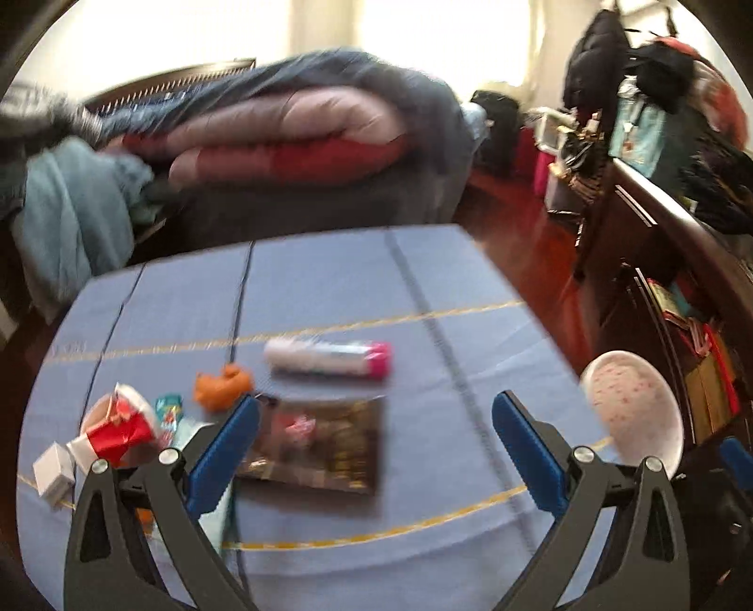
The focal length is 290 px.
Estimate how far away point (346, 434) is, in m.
0.143
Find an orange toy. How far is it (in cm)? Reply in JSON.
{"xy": [215, 393], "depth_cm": 16.6}
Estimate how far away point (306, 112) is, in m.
0.348
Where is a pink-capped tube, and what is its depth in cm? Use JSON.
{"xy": [370, 359], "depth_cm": 18.9}
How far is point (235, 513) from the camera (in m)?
0.125
